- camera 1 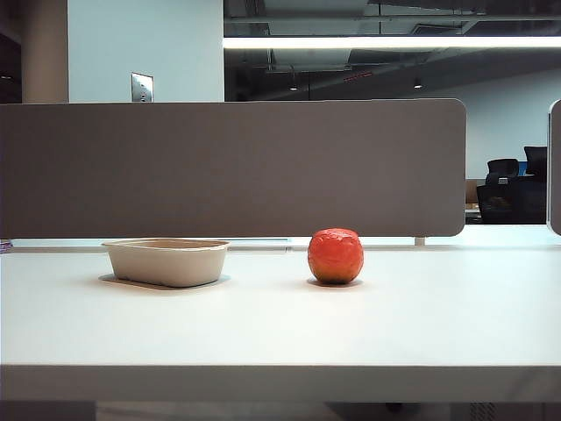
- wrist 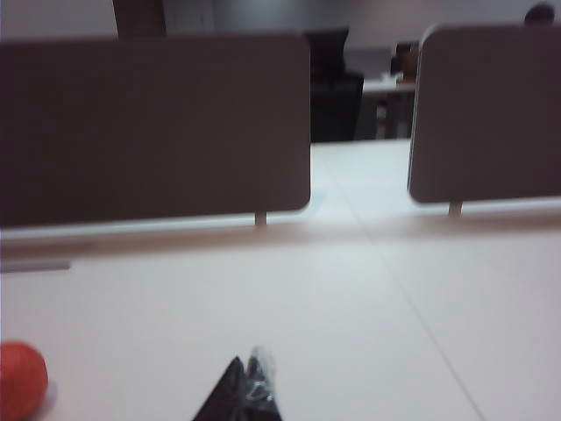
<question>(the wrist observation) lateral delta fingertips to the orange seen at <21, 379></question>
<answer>Left 9.3 inches</answer>
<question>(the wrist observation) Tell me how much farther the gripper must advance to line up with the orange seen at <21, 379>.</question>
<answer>About 6.3 inches</answer>
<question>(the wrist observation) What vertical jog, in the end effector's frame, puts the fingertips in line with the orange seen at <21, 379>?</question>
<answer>Down 9.5 inches</answer>
